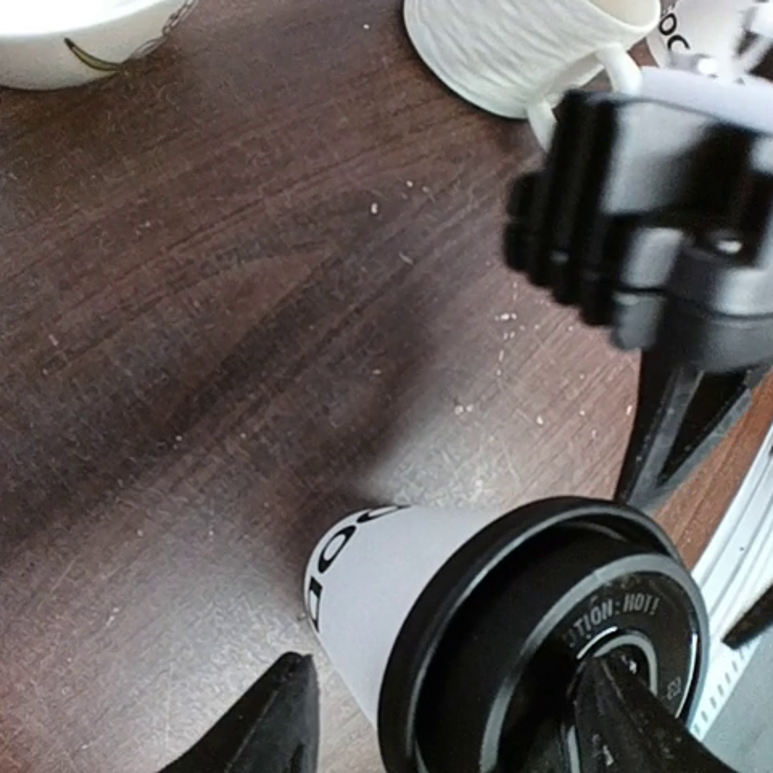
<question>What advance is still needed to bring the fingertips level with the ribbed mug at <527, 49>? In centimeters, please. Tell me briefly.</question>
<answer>Roughly 17.6 centimeters.</answer>
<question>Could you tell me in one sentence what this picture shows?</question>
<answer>A robot gripper is positioned around a white takeaway cup with a black lid on a dark wood-grain surface, with a white textured mug, part of a white bowl and a black mechanical part also in view.</answer>
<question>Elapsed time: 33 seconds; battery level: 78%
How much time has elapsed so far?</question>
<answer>33 seconds</answer>
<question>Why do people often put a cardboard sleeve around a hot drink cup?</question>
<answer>It insulates the cup so that it is more comfortable to hold.</answer>
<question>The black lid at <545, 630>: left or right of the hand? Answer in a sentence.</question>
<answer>The answer is right.</answer>
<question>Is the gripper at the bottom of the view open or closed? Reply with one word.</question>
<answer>Open</answer>
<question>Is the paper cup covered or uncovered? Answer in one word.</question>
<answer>Covered</answer>
